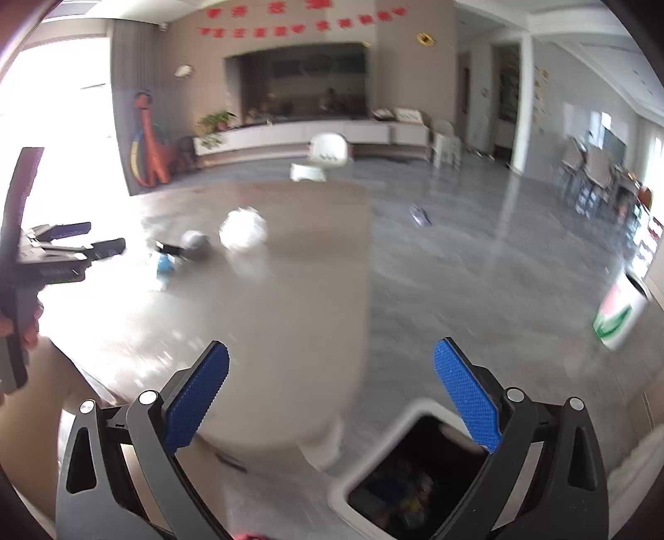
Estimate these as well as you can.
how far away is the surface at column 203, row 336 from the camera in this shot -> Roughly 26.5 centimeters.
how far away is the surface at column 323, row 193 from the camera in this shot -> Roughly 61.2 centimeters.
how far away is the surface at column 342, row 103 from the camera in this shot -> Roughly 232.3 centimeters.
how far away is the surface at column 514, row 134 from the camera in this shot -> Roughly 304.6 centimeters.
